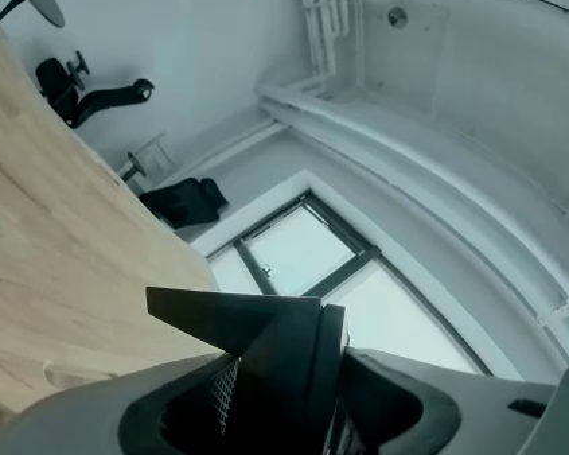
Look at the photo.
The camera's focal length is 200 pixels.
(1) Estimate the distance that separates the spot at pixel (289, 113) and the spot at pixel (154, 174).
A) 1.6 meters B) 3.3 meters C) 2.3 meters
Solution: A)
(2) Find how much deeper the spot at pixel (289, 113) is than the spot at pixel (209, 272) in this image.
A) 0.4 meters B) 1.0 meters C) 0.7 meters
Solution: B)
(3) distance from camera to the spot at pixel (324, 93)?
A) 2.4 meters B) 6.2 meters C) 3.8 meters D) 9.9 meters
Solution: A)
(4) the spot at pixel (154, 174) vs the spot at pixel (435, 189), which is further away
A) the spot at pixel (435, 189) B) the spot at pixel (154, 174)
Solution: B)
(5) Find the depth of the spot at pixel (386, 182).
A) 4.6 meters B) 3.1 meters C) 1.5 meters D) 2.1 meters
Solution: C)
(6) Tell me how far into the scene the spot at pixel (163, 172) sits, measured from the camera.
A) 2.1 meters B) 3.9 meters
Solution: A)
